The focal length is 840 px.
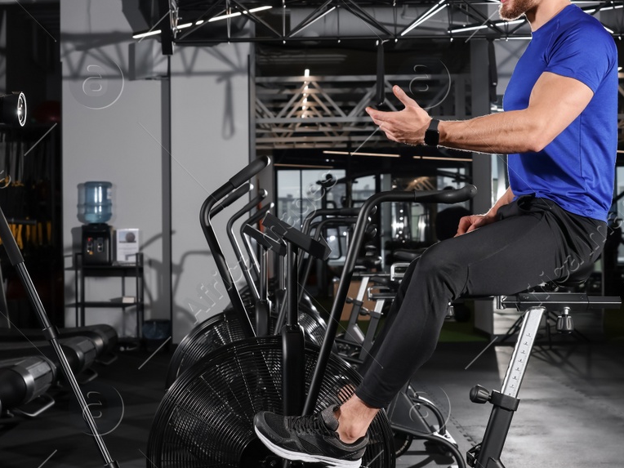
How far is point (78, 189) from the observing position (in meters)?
9.19

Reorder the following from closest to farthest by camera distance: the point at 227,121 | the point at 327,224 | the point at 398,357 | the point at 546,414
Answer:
the point at 398,357 → the point at 327,224 → the point at 546,414 → the point at 227,121

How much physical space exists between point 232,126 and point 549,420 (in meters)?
5.07

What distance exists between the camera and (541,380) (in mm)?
6989

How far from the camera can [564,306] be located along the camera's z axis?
2264mm

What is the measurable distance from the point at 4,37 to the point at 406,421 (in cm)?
828

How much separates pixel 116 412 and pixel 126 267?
379 centimetres

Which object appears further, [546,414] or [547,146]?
[546,414]

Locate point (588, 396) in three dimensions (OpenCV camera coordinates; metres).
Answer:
(1.99, 1.18, 6.23)

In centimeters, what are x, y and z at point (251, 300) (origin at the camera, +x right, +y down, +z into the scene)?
(-27, 29, 373)

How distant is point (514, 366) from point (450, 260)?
19.1 inches

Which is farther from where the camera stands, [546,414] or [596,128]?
[546,414]

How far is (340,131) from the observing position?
16596 mm

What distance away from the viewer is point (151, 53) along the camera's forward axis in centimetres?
927

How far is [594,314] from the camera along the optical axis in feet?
40.5

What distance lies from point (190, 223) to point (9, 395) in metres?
5.07

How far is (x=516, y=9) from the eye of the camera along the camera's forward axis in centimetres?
235

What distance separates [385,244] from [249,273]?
8.53m

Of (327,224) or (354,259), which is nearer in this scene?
(354,259)

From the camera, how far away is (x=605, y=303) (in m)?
2.26

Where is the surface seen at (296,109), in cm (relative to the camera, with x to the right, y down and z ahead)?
(-30, -234, 1590)

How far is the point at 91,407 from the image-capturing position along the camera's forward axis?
575 cm

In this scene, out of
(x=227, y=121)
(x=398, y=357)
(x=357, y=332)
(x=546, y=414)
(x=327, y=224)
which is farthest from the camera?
(x=227, y=121)
